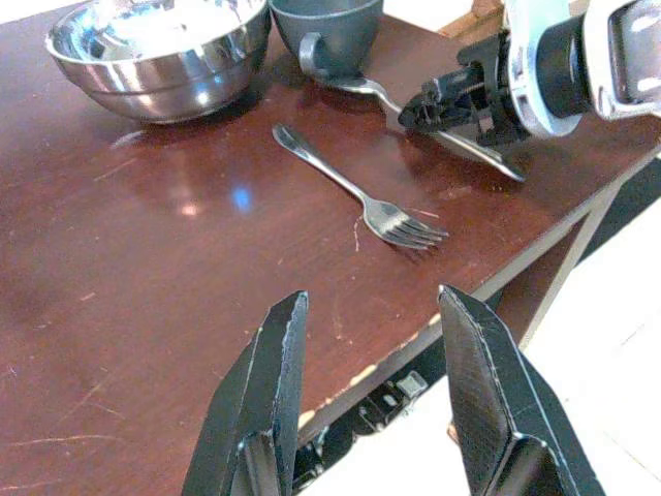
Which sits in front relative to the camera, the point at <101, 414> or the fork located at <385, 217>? the point at <101, 414>
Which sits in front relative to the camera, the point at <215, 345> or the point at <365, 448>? the point at <215, 345>
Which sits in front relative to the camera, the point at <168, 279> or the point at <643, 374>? the point at <168, 279>
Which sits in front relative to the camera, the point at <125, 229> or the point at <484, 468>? the point at <484, 468>
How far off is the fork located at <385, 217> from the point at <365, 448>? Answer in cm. 69.2 centimeters
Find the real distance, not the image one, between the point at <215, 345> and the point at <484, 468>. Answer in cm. 16.9 centimeters
